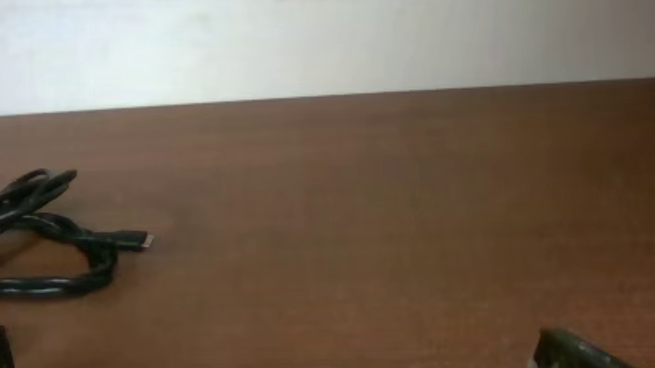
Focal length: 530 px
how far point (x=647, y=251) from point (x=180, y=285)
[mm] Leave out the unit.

321

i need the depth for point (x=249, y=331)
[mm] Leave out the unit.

326

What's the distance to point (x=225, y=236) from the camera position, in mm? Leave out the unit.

405

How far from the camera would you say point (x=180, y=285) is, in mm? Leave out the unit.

359

